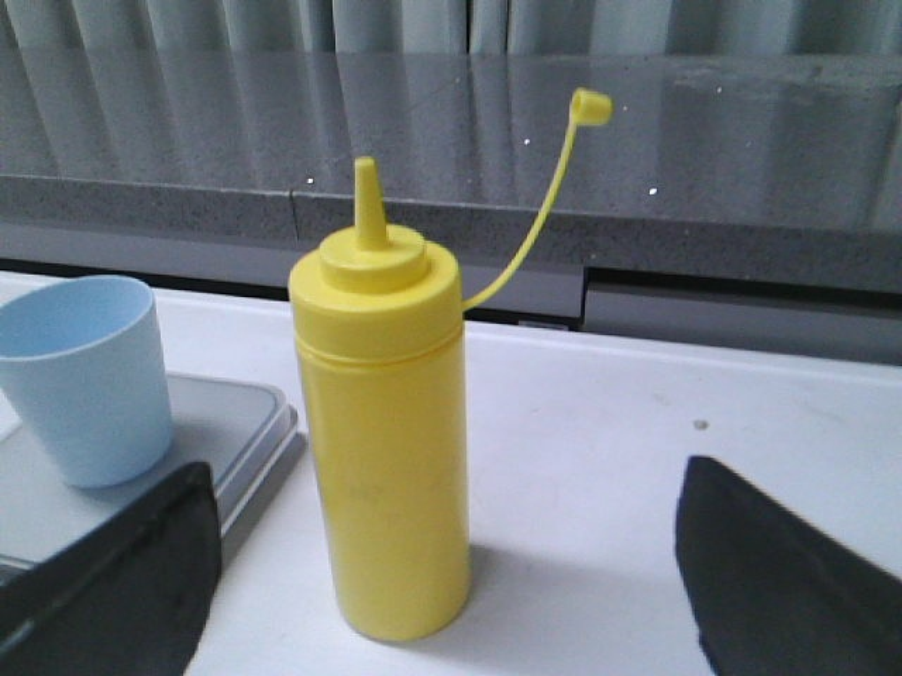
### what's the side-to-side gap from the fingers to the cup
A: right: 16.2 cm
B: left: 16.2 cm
B

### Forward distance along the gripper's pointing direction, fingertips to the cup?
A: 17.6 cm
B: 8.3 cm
A

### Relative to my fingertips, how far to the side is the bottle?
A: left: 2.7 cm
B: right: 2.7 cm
A

